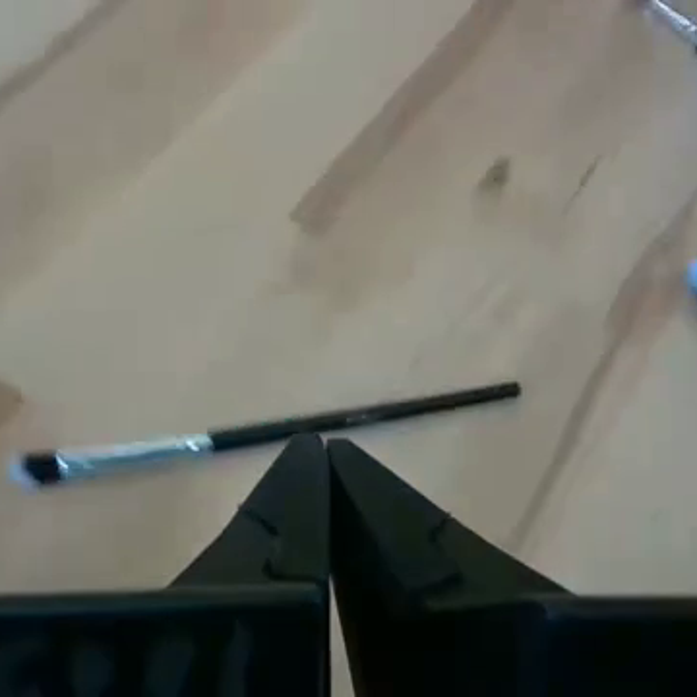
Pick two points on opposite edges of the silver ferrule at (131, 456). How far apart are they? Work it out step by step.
Actual size ≈ 4.2 cm
Edges: (59, 466), (211, 446)
Apparent size = sqrt((211 - 59)^2 + (466 - 446)^2) = 153 px
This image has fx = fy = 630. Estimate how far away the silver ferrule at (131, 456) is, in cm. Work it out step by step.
Distance from the camera = focal length * actual size / apparent size = 630 * 4.2 / 153 = 17.3 cm
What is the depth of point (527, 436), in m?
0.20
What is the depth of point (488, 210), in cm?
22.0
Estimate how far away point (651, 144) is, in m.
0.24
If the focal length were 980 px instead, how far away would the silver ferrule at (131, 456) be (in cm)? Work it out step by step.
Distance from the camera = focal length * actual size / apparent size = 980 * 4.2 / 153 = 26.9 cm
